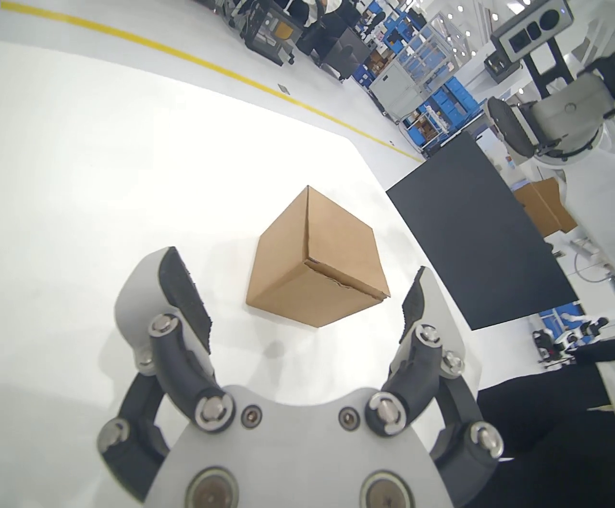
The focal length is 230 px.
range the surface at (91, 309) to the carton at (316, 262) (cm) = 14
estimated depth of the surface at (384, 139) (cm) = 405
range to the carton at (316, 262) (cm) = 15
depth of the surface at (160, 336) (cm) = 7
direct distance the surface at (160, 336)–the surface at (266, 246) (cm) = 15
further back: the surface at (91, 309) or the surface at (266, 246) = surface at (266, 246)
